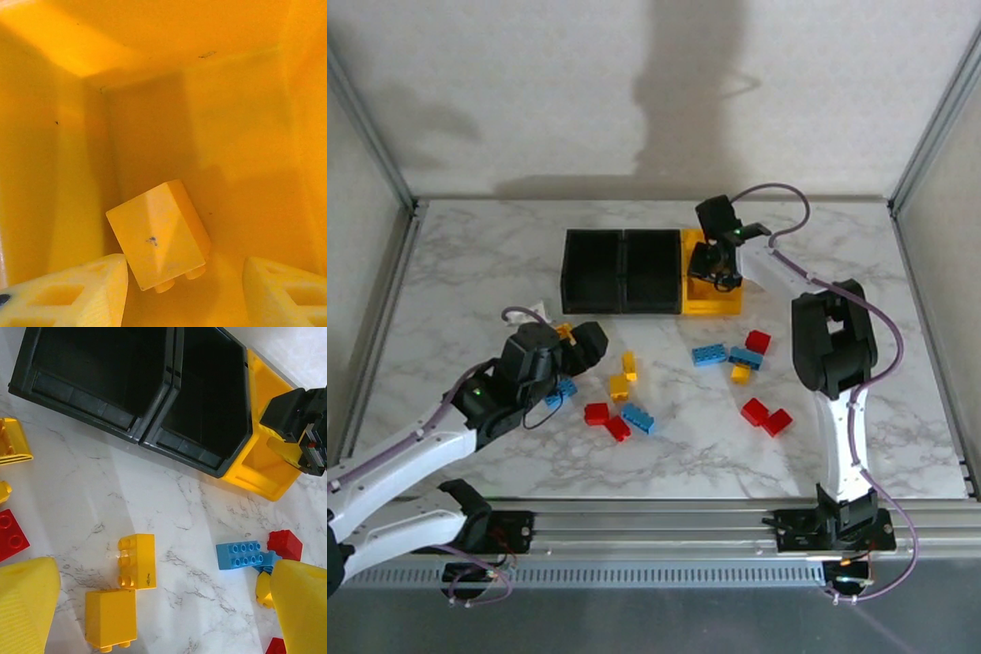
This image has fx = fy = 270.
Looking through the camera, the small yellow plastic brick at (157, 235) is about 11.5 cm away.
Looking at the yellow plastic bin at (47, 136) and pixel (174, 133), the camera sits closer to the yellow plastic bin at (47, 136).
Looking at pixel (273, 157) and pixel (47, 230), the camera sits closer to pixel (47, 230).
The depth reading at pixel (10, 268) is 8.2 cm.
